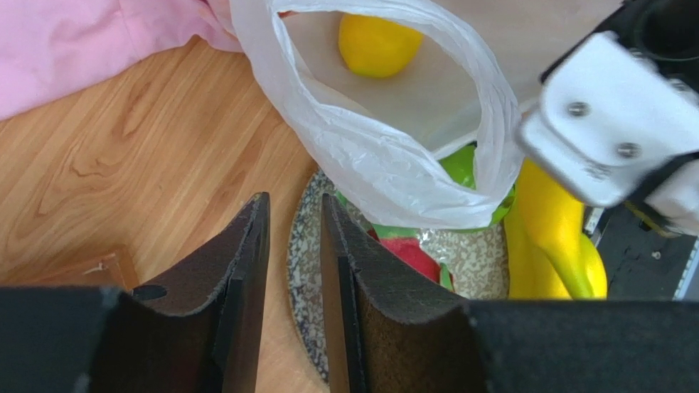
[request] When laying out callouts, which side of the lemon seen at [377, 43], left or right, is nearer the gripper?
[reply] left
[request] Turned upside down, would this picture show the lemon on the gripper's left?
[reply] yes
